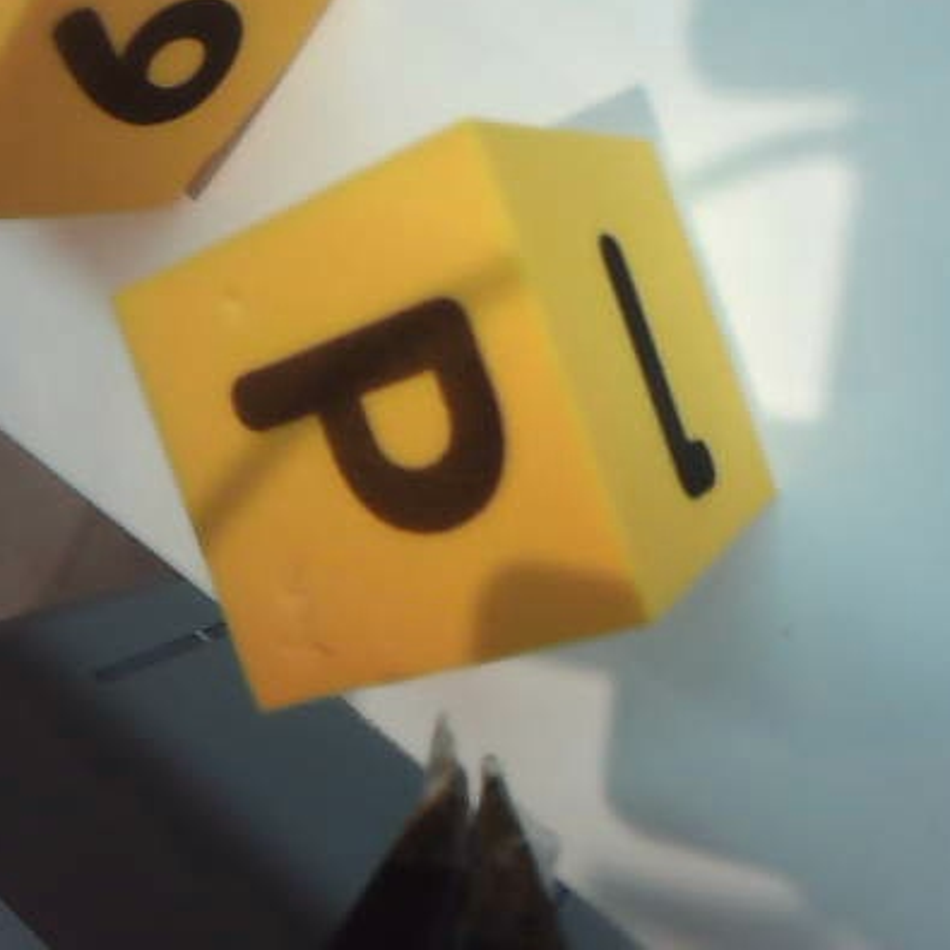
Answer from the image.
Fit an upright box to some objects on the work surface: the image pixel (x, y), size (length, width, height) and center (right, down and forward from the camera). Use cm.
yellow letter cube: [475, 395]; [5.0, 4.9, 5.0]; [0.1, -0.9, 13.4] cm

